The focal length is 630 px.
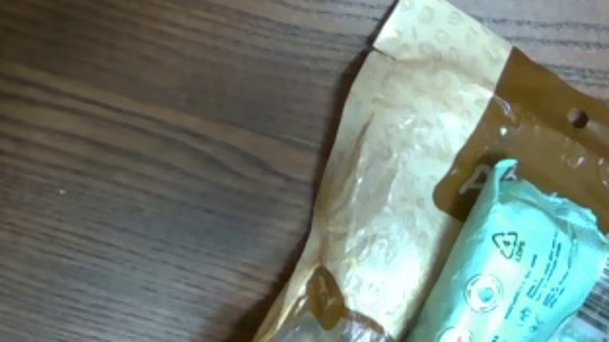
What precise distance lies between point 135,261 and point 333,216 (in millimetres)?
79

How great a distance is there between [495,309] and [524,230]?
28mm

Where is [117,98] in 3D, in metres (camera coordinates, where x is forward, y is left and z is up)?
(0.227, 0.067, 0.026)

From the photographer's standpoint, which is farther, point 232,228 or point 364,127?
point 232,228

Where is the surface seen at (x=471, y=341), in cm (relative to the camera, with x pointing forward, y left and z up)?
(21.0, -5.6, -5.6)

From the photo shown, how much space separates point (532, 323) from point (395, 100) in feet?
0.280

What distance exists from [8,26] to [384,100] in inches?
5.25

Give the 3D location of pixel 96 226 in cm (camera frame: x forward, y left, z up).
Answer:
(24.2, 7.9, -2.1)

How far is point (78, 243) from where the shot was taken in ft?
0.801

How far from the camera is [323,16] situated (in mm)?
219

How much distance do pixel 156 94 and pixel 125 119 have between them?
0.59 inches

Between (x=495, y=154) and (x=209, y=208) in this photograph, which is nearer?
(x=495, y=154)

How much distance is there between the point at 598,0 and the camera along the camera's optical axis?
8.58 inches

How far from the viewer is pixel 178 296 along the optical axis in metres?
0.251

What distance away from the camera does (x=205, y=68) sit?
0.735ft

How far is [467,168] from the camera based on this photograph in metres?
0.214

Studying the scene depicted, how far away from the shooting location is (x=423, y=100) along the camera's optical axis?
212mm

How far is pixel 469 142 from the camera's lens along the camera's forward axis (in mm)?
212

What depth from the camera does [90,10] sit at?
0.218 meters

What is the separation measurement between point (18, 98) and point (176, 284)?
91mm
